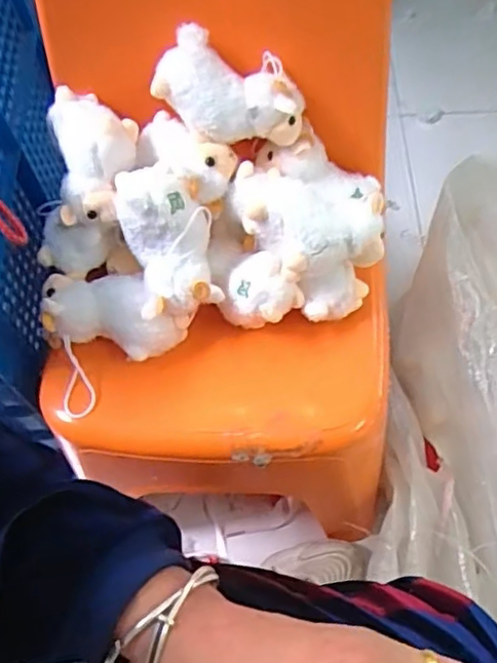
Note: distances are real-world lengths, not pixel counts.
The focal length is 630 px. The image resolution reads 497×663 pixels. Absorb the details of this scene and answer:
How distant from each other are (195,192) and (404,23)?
98.0 cm

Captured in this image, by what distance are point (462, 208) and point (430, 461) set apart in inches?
12.60

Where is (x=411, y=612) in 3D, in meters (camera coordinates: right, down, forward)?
(0.100, 0.172, 0.368)

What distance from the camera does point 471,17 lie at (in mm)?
1312

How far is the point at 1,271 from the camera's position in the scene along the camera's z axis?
0.619 metres

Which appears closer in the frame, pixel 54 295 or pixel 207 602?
pixel 207 602

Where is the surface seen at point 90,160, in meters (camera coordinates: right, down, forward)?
(-0.130, -0.141, 0.543)

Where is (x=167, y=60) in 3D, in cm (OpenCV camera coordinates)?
(-6.6, -22.5, 54.6)

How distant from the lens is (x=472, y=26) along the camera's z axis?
131.3 cm

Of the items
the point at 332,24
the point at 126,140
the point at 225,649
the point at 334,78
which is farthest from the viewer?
the point at 334,78

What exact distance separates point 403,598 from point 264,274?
11.92 inches

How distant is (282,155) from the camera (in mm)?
583

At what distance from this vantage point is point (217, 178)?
0.566 metres

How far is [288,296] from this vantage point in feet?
1.895

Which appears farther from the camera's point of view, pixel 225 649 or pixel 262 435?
pixel 262 435

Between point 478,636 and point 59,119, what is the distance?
1.643 ft

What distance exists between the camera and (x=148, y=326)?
0.568 metres

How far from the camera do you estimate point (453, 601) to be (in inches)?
14.60

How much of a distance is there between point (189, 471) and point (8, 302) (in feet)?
0.797

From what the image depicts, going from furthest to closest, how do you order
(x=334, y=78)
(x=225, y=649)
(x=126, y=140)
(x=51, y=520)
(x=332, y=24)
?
(x=334, y=78) → (x=332, y=24) → (x=126, y=140) → (x=51, y=520) → (x=225, y=649)

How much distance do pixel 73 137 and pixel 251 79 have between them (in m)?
0.159

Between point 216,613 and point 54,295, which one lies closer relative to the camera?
point 216,613

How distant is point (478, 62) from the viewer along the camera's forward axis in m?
1.348
